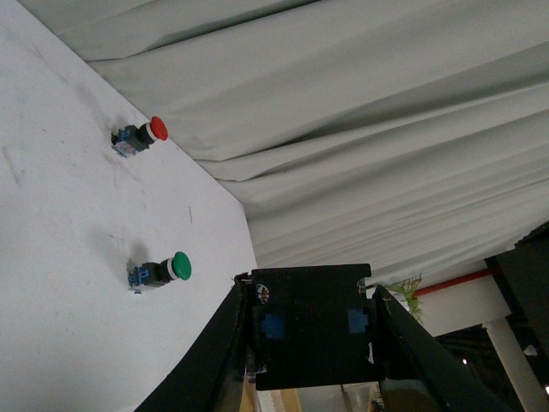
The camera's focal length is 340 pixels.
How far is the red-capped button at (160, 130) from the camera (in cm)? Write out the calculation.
True size: about 3.6 cm
Edge pixels: (152, 117), (165, 139)
Size in the image = sqrt((165 - 152)^2 + (139 - 117)^2) = 26 px
Distance = focal length * true size / size in the image = 340 * 3.6 / 26 = 47.1 cm
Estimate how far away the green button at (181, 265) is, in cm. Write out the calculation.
True size: about 3.6 cm
Edge pixels: (175, 253), (188, 278)
Size in the image = sqrt((188 - 175)^2 + (278 - 253)^2) = 28 px
Distance = focal length * true size / size in the image = 340 * 3.6 / 28 = 43.7 cm
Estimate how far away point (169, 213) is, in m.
0.597
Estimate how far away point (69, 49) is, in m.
0.477
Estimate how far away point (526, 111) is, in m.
0.843
